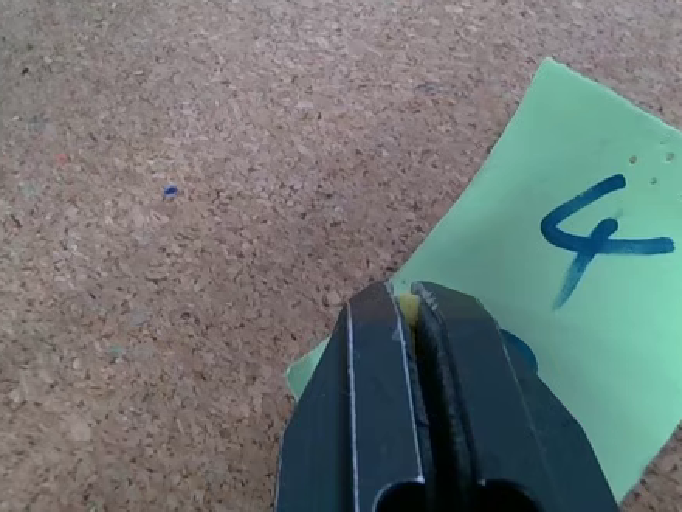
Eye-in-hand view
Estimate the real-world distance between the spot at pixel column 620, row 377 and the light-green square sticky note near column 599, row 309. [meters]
0.012
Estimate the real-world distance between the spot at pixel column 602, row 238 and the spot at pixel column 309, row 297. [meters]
0.053
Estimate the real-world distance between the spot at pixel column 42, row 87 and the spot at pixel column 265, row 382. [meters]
0.095
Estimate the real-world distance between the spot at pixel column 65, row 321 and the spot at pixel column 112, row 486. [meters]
0.033
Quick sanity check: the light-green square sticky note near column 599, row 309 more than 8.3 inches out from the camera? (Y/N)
N
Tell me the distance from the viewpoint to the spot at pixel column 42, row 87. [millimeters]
147
